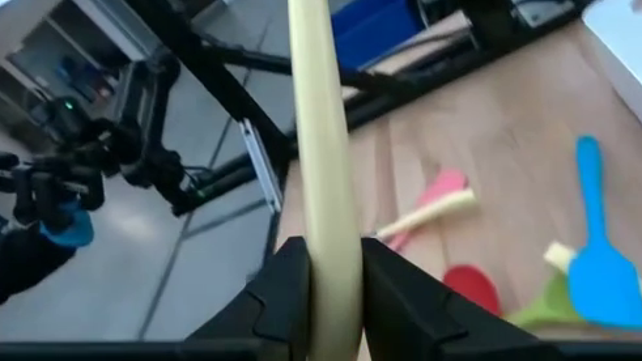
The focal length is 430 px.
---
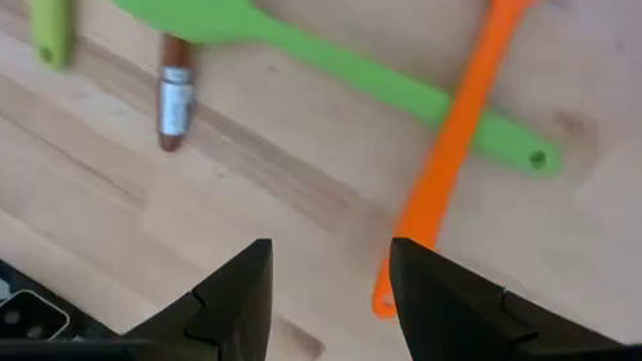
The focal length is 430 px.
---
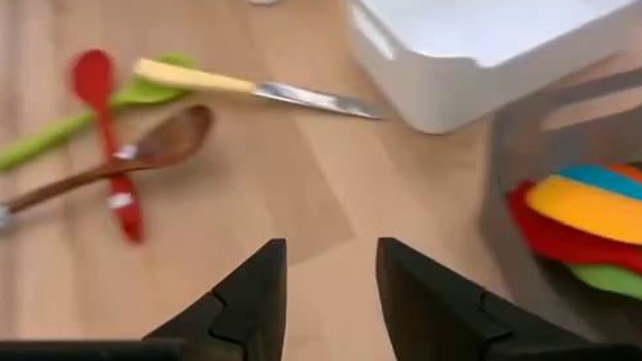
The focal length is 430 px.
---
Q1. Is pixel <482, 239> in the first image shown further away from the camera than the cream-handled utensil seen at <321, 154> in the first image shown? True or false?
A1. true

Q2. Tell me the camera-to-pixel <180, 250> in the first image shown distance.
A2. 274.5 cm

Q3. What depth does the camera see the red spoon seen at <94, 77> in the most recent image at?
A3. 36.4 cm

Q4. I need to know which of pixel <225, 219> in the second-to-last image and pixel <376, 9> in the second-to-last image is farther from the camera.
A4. pixel <225, 219> in the second-to-last image

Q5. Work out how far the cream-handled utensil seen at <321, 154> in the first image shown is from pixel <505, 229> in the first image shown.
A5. 35.1 cm

